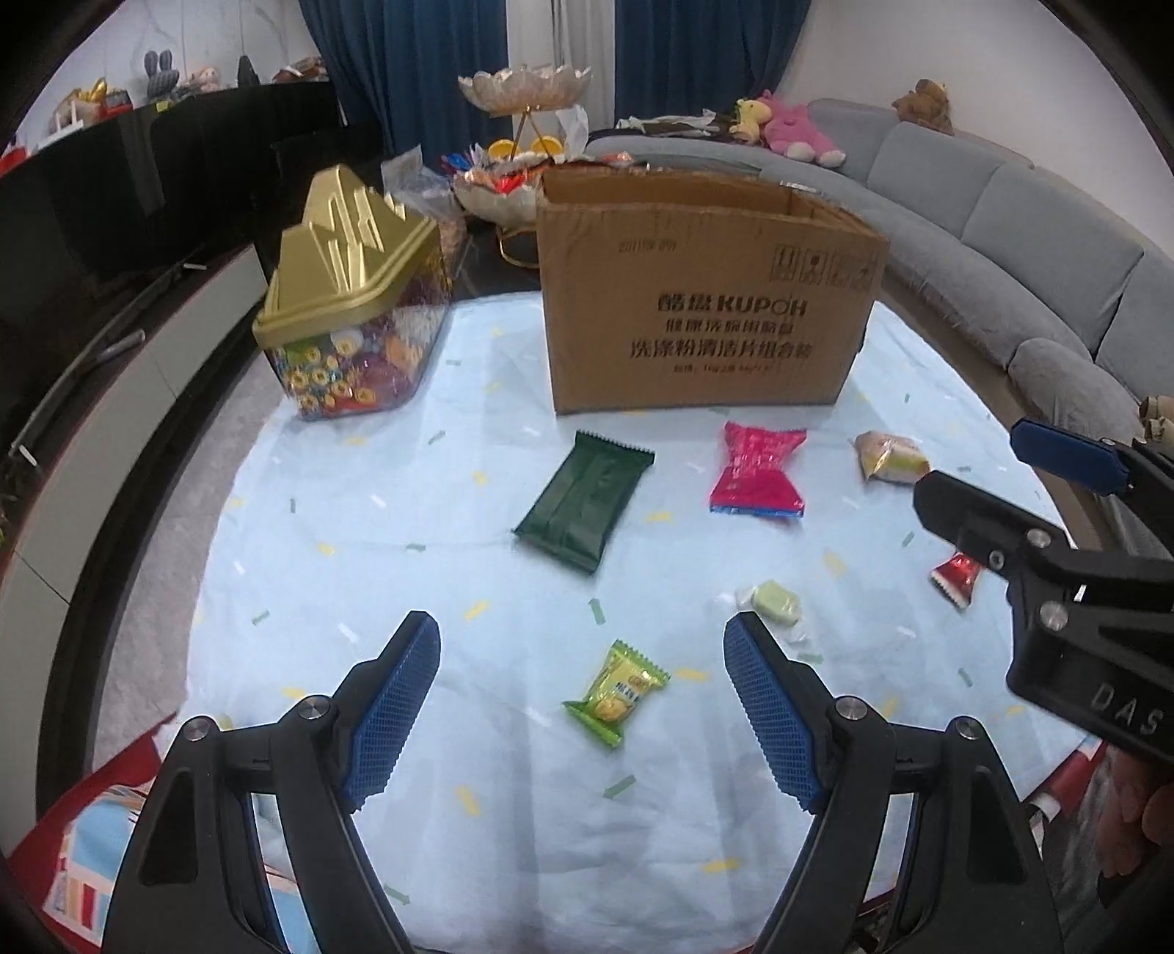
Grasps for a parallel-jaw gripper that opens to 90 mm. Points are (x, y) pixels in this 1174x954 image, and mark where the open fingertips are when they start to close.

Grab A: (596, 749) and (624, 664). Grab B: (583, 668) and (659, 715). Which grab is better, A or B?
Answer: B

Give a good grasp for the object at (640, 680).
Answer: [[575, 665], [657, 721]]

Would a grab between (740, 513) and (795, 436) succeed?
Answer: No

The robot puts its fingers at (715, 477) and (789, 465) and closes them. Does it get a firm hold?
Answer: No

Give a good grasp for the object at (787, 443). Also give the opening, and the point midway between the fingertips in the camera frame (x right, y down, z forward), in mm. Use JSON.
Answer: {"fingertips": [[691, 455], [818, 484]], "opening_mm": 86, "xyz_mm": [111, -18, 270]}

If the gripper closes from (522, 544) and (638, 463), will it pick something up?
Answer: No

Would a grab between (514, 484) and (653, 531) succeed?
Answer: Yes

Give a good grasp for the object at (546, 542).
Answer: [[535, 482], [638, 519]]

